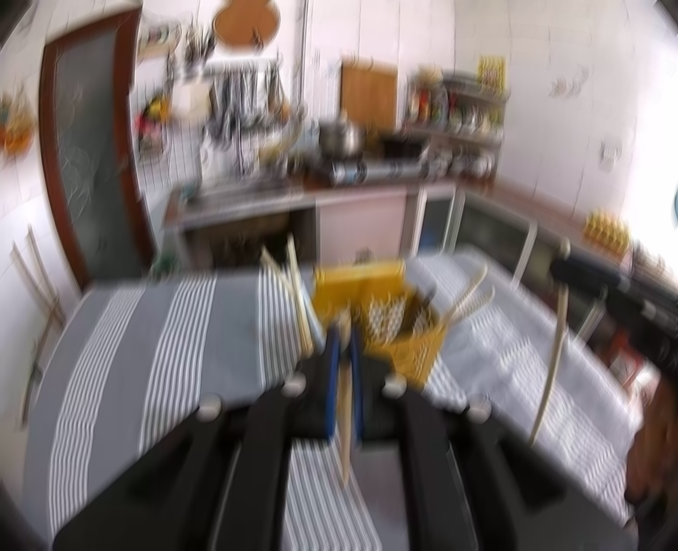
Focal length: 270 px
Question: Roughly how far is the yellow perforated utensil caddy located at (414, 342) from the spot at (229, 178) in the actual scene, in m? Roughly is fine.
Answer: 1.4 m

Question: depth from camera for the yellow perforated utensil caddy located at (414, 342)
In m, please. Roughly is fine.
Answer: 0.3 m

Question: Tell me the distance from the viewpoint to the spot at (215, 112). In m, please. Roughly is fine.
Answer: 1.1 m

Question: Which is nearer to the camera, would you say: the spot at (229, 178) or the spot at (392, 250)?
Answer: the spot at (229, 178)

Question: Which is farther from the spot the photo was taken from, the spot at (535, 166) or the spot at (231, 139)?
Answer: the spot at (535, 166)

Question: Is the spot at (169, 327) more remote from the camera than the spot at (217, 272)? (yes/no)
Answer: no

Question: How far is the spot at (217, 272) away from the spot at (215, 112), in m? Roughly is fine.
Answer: 0.9 m

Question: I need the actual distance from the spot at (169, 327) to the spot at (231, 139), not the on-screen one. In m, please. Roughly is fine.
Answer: 1.2 m

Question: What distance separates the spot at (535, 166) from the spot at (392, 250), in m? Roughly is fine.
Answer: 1.2 m

